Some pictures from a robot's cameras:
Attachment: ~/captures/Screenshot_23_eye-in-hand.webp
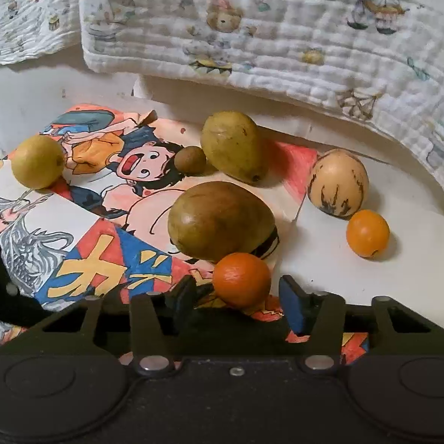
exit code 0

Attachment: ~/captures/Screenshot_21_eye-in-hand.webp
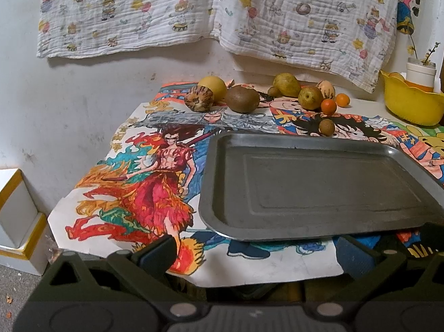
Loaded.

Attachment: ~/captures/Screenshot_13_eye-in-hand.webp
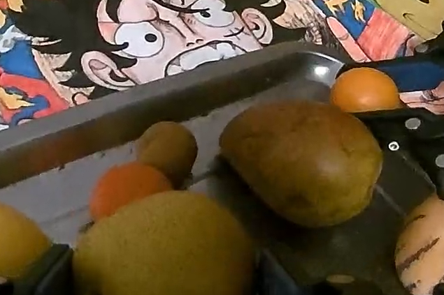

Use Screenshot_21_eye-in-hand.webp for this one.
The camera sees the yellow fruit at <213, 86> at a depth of 44.9 centimeters.
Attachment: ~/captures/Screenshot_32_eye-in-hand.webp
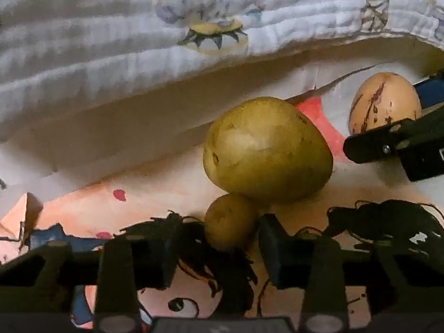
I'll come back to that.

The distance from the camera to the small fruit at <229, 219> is 15.9 centimeters.
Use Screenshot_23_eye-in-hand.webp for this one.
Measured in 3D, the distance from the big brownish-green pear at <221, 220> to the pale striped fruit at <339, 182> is 9.9 centimeters.
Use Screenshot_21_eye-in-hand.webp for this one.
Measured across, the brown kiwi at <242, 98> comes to 6.4 centimeters.
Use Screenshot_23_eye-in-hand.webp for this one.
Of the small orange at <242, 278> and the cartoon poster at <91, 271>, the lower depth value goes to the small orange.
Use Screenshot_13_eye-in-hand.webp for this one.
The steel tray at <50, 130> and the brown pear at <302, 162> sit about 10.7 centimeters from each other.
